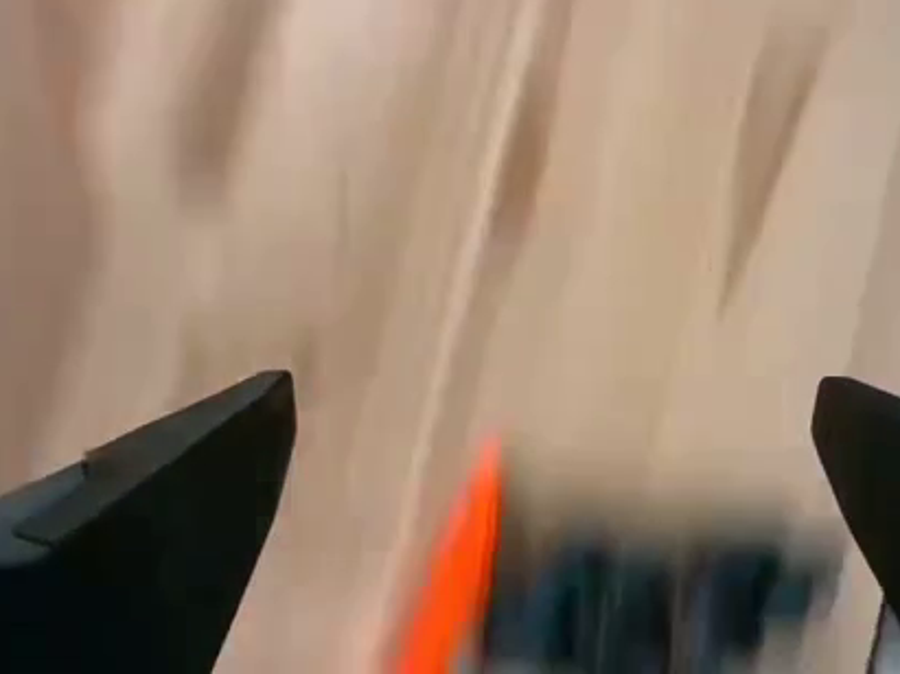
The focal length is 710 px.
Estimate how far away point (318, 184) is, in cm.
23.8
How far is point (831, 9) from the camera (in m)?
0.303
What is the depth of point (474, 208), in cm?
25.6
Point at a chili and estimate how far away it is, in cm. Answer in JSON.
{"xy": [460, 565], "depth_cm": 26.0}
